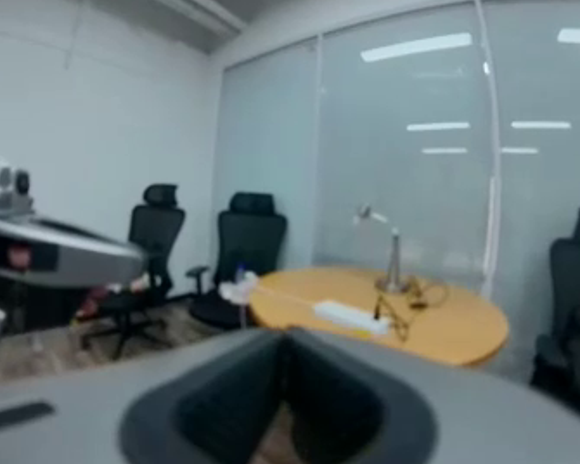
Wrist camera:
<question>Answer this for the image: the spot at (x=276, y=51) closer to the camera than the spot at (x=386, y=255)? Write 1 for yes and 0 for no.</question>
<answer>0</answer>
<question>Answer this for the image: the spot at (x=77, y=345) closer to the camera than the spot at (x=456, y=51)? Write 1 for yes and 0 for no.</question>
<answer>0</answer>
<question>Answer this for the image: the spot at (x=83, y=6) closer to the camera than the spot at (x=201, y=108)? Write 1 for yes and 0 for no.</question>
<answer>1</answer>
